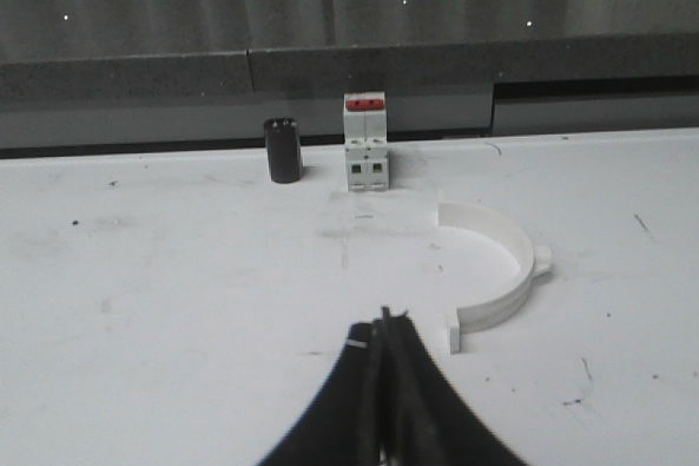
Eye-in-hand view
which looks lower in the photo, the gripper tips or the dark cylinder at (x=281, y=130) In the photo, the gripper tips appear lower than the dark cylinder at (x=281, y=130).
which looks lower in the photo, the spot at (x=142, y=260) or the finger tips In the photo, the finger tips appear lower than the spot at (x=142, y=260).
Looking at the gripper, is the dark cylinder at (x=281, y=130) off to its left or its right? With the gripper as reference, the dark cylinder at (x=281, y=130) sits to the left.
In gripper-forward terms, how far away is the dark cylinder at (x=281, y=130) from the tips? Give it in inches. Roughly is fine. Looking down the gripper's axis, the fingertips are behind the dark cylinder at (x=281, y=130) by 15in.
